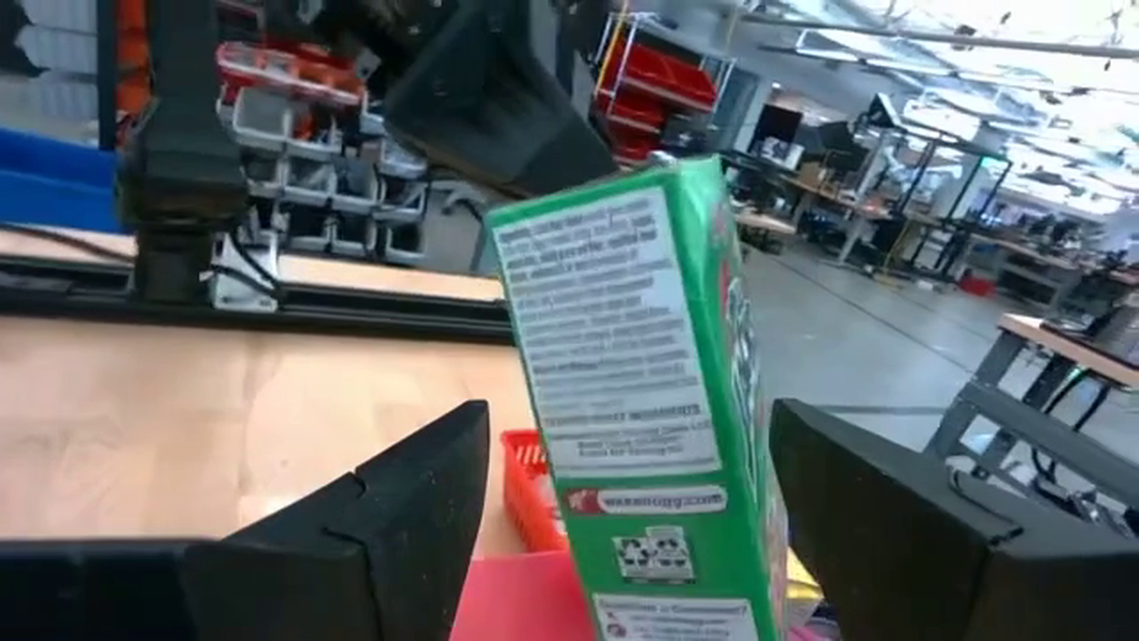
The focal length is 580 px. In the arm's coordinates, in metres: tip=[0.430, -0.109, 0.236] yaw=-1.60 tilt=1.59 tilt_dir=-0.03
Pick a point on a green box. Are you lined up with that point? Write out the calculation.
Green box: pixel (639, 392)
Where the gripper would land if lowered vertically: (627, 421)
Gap right in the picture ≈ 0.002 m
Gap up in the picture ≈ 0.004 m
Picture right, in the arm's axes = (cos(yaw), sin(yaw)) = (cos(-1.60), sin(-1.60)) = (-0.029, -1.000)
Picture up, in the arm's axes = (-sin(yaw), cos(yaw)) = (1.000, -0.029)
Move = gap right × picture right + gap up × picture up = 0.002 × (-0.029, -1.000) + 0.004 × (1.000, -0.029) = (0.004, -0.002) m
Goal = tip + move = (0.430, -0.109) + (0.004, -0.002) = (0.434, -0.111) m
Length of the move = √(0.004² + (-0.002)²) = 0.004 m
Lined up (within 0.02 m)? 0.004 < 0.02, so yes
